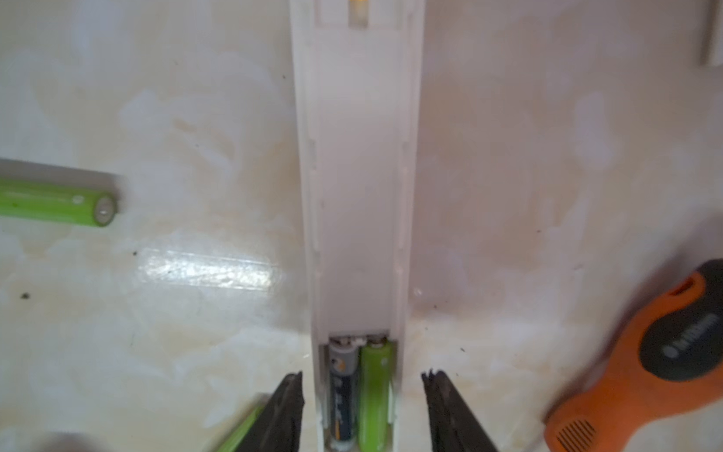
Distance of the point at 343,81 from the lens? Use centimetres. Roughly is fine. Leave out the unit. 7
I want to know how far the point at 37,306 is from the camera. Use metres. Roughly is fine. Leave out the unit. 0.10
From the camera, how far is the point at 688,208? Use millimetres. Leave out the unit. 111
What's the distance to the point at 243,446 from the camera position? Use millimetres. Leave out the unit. 64
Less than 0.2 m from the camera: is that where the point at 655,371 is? Yes.
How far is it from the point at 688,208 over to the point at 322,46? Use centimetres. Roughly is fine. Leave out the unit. 14
